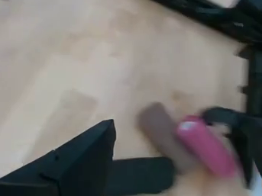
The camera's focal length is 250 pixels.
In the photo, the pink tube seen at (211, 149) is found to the right of the gripper.
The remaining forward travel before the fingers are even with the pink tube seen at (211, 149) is 190 mm.
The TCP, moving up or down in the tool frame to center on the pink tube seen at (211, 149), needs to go 146 mm down.
